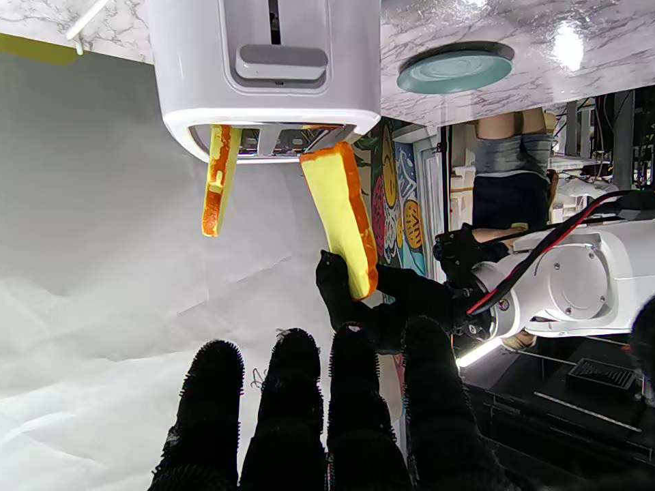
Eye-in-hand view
Query: depth from camera for point column 460, row 187
Options: 63.2 in | 34.3 in | 116.2 in
Result: 116.2 in
Query: By what amount is point column 645, row 70 deeper than point column 533, row 283?
Options: 18.8 in | 4.4 in | 7.1 in | 11.6 in
Result: 11.6 in
Query: In this picture, how far from the camera is point column 275, row 326?
Options: 35.3 in | 19.8 in
Result: 35.3 in
Query: What's the distance from my viewpoint to point column 159, row 243?
Options: 10.4 in | 28.9 in | 48.1 in | 17.3 in
Result: 28.9 in
Query: i need the depth for point column 312, row 125
Options: 9.6 in | 14.7 in
Result: 9.6 in
Query: how far apart point column 312, row 125 and point column 275, row 326
Options: 14.4 in | 55.2 in | 28.2 in
Result: 28.2 in
